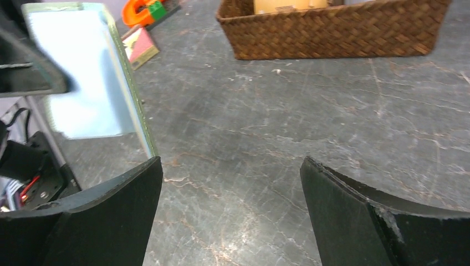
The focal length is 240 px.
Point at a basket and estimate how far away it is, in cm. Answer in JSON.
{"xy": [379, 27], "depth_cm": 25.8}
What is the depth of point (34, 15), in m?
0.18
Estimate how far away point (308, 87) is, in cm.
31.3
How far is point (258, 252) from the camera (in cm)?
24.7
